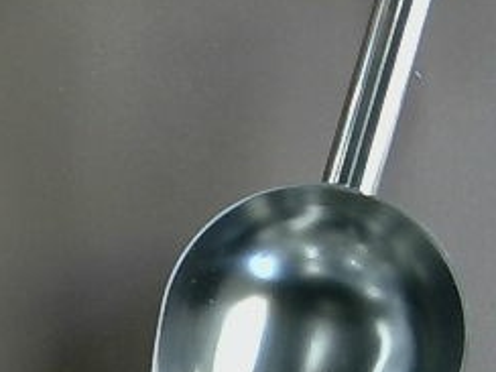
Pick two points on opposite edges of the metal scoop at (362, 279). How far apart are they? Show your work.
True size: about 8.6 cm
Edge pixels: (189, 245), (460, 299)
Size in pixels = sqrt((460 - 189)^2 + (299 - 245)^2) = 276 px
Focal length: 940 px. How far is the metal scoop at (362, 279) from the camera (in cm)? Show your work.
Depth = focal length * true size / size in pixels = 940 * 8.6 / 276 = 29.3 cm
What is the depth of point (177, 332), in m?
0.30
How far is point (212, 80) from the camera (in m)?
0.36
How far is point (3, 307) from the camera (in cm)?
34.5
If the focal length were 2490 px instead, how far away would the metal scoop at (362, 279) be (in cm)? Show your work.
Depth = focal length * true size / size in pixels = 2490 * 8.6 / 276 = 77.6 cm
